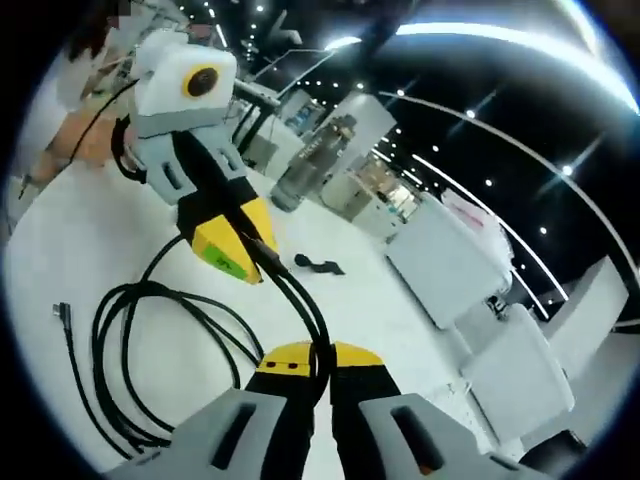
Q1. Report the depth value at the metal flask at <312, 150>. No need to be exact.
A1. 37 cm

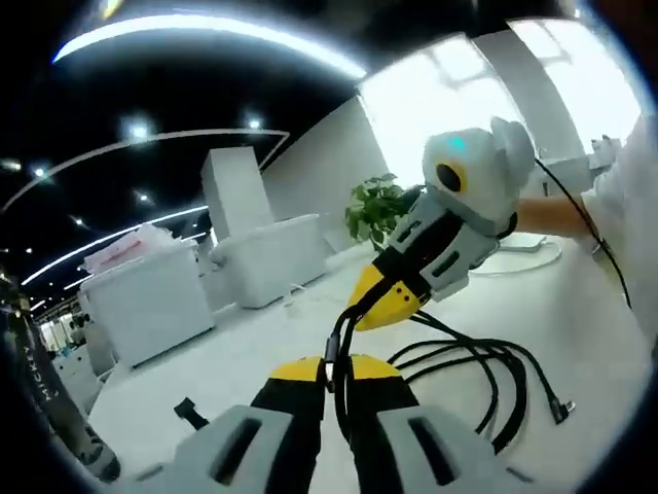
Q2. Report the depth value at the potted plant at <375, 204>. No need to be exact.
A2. 87 cm

